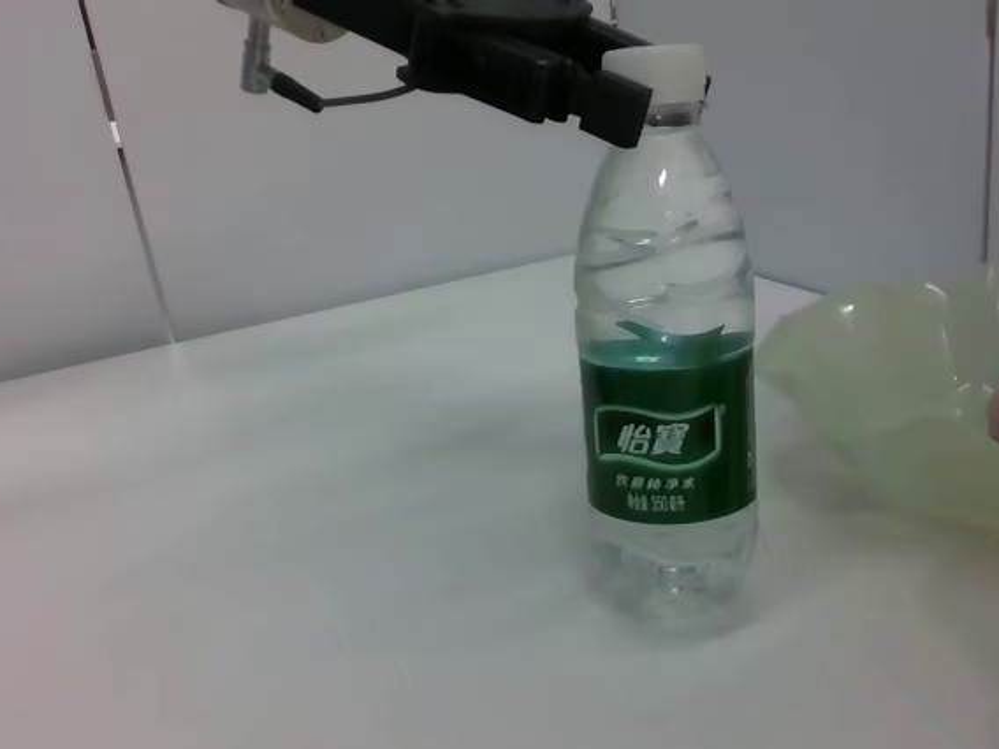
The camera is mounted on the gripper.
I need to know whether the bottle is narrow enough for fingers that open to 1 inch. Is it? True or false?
False

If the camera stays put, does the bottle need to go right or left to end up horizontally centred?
Left

